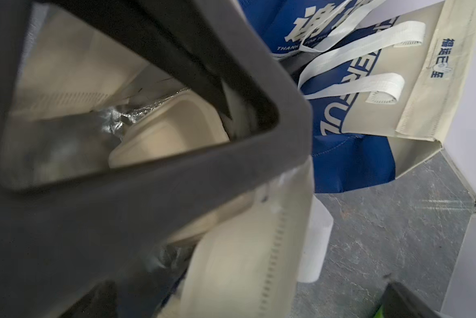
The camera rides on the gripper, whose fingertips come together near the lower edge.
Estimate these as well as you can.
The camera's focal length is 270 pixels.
Current distance from fingertips to the bag at [381, 87]?
(a) 23.2 centimeters (b) 40.0 centimeters
a
